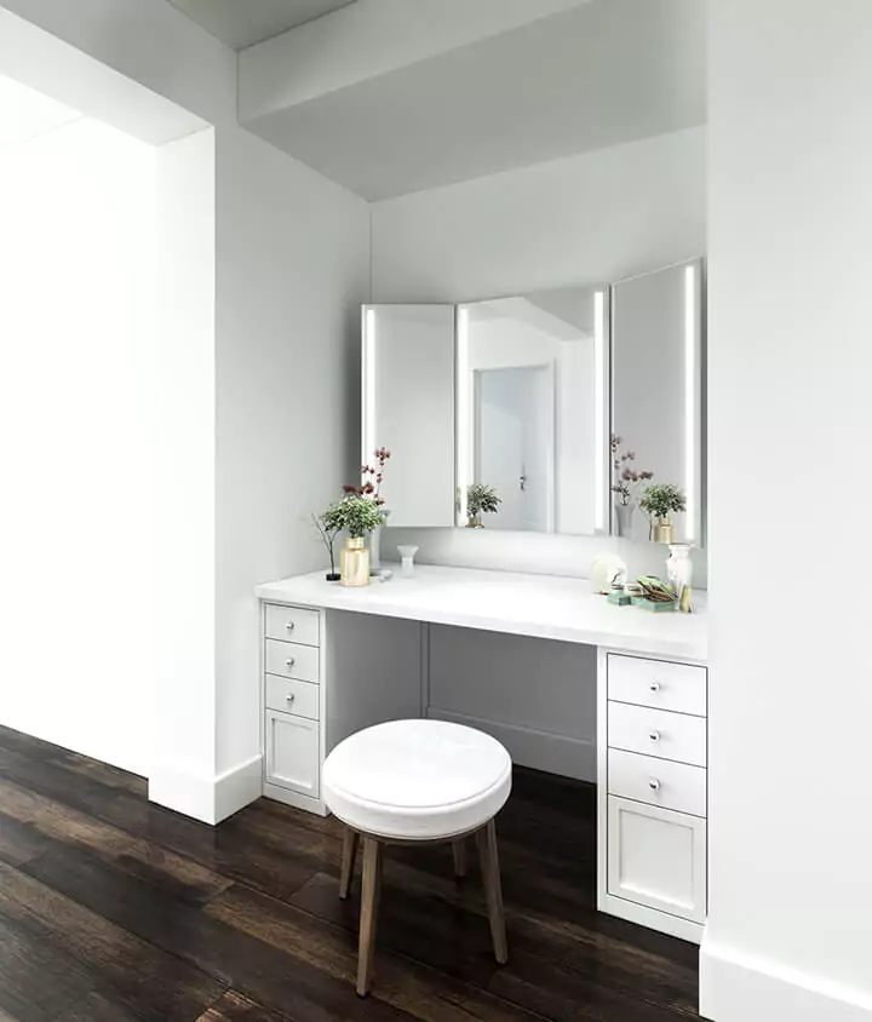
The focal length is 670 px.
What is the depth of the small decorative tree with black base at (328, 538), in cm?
274.6
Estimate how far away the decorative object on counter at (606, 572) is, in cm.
227.0
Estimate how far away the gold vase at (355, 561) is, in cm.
240.2
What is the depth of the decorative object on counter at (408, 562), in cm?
262.1
